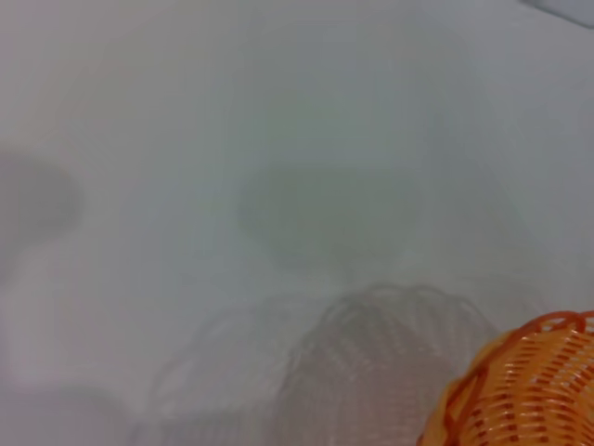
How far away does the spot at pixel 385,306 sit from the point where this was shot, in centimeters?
I'd say 29.4 cm.

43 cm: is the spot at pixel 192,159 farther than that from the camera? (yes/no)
no

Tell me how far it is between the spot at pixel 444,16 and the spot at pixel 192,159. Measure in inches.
That's roughly 9.5 in.

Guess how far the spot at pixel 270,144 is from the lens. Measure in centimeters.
Roughly 28.1 cm.

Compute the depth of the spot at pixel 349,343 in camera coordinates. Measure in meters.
The spot at pixel 349,343 sits about 0.275 m away.

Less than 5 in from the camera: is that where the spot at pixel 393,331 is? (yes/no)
no

